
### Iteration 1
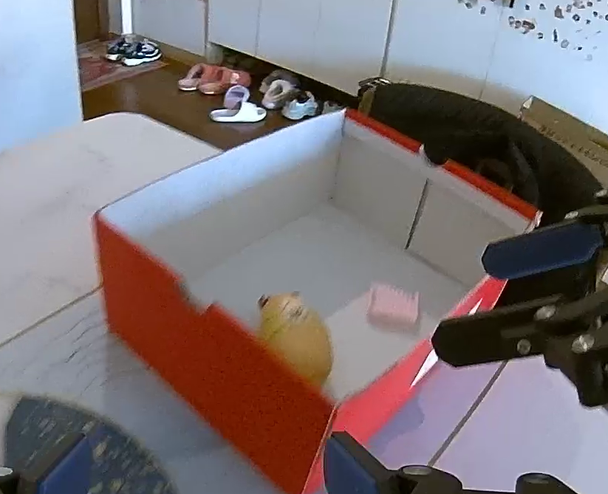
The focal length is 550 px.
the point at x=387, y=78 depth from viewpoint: 2070 millimetres
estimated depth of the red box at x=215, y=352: 292 millimetres
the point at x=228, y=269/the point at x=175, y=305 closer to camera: the point at x=175, y=305
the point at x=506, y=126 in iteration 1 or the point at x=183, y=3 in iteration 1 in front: the point at x=506, y=126 in iteration 1

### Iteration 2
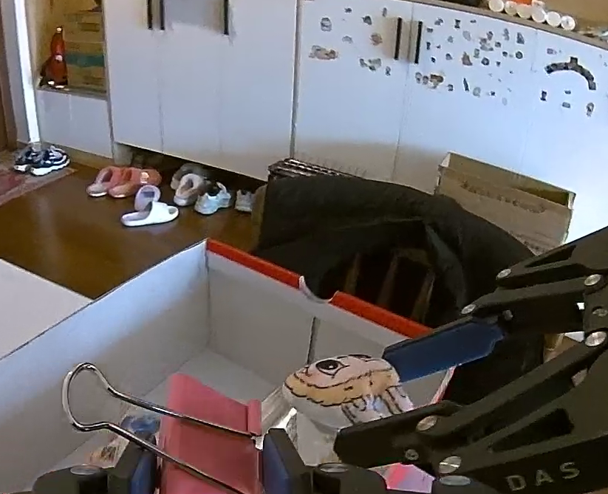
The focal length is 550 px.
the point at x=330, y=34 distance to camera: 1783 millimetres
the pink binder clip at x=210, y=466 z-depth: 129 millimetres
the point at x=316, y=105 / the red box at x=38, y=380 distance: 1752 millimetres
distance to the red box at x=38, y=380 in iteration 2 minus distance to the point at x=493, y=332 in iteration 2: 92 millimetres
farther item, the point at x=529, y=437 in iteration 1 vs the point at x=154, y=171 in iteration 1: the point at x=154, y=171 in iteration 1

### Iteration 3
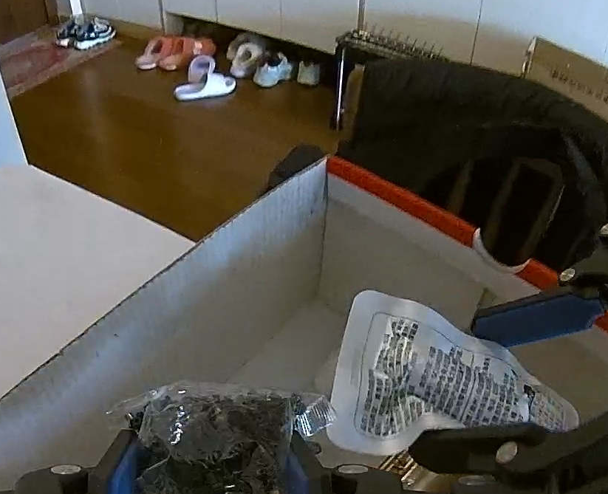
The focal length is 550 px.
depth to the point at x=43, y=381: 167 millimetres
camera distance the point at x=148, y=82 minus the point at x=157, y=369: 1885 millimetres
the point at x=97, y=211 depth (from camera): 397 millimetres
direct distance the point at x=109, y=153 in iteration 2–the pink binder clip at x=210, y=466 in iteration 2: 2673 millimetres
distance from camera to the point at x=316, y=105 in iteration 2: 1922 millimetres
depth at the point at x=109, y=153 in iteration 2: 2578 millimetres
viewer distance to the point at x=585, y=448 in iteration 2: 103 millimetres
